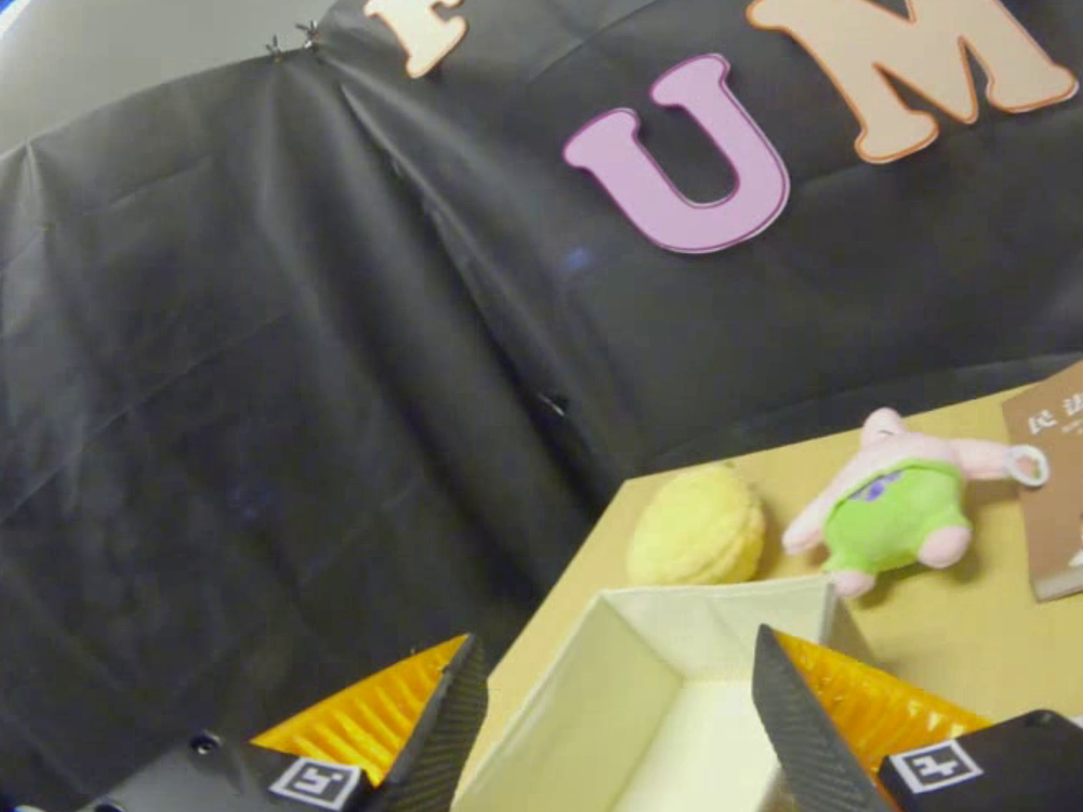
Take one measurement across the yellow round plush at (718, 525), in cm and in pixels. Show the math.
Real size ≈ 14.2 cm
Edges: (635, 525), (766, 525)
Size in pixels = 766 − 635 = 131 px
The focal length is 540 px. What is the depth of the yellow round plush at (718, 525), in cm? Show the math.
Distance from the camera = focal length × real size ÷ size in pixels = 540 × 14.2 ÷ 131 = 58.5 cm
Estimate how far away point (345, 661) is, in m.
0.717
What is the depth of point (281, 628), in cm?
66.5
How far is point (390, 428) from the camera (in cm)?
85.2
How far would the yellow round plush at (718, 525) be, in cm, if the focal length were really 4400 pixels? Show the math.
Distance from the camera = focal length × real size ÷ size in pixels = 4400 × 14.2 ÷ 131 = 476.9 cm
